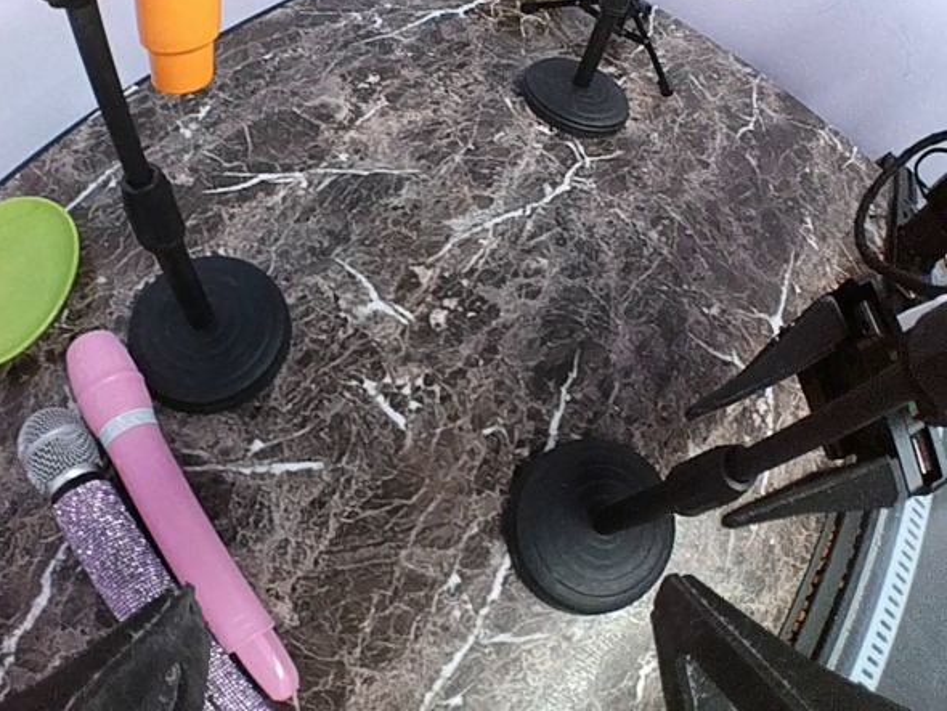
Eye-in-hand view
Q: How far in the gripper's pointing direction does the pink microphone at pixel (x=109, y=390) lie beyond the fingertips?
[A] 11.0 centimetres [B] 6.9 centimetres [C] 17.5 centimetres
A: C
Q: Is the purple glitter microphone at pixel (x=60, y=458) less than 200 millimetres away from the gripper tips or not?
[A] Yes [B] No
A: B
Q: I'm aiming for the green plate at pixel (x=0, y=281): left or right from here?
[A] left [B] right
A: A
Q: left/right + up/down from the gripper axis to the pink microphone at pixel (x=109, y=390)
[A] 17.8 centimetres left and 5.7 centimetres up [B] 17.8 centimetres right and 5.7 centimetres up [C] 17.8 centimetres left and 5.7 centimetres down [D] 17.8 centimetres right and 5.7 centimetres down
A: C
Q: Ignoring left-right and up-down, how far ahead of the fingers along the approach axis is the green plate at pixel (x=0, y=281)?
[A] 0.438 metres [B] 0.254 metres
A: B
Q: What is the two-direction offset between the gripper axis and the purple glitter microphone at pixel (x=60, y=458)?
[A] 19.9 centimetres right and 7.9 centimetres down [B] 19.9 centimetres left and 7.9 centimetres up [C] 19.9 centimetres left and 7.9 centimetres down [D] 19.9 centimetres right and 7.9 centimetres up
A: C
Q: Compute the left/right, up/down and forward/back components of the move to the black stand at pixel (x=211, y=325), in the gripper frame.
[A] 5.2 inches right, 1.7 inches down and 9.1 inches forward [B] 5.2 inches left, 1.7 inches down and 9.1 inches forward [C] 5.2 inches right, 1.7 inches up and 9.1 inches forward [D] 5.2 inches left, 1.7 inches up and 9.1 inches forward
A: B
